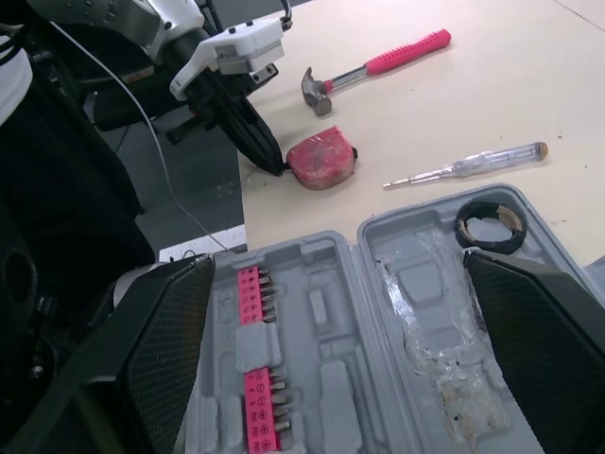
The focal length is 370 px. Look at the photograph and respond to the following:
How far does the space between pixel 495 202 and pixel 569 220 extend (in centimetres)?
5.4

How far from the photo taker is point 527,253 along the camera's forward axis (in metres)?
0.244

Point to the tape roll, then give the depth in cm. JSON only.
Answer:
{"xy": [465, 229], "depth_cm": 26.1}

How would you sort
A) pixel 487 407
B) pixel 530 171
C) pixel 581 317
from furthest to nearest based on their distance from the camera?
1. pixel 530 171
2. pixel 487 407
3. pixel 581 317

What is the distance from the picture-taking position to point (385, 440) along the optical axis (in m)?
0.195

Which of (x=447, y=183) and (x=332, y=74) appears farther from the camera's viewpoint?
(x=332, y=74)

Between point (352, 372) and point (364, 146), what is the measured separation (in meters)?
0.218

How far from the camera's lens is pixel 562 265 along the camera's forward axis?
0.229 m

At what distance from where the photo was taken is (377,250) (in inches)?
10.81

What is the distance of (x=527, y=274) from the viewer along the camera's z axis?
0.074 m

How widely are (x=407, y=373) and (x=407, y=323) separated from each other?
0.031 metres

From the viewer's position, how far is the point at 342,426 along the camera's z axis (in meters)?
0.203

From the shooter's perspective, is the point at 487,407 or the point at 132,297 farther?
the point at 487,407

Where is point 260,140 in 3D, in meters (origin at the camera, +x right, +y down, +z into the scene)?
(-0.041, -0.081, 0.343)

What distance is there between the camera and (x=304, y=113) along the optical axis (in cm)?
41.4

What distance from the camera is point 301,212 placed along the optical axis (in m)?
0.325

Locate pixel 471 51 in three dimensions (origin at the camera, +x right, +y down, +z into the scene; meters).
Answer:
(0.191, -0.201, 0.419)

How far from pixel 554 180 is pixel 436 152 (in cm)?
9.5
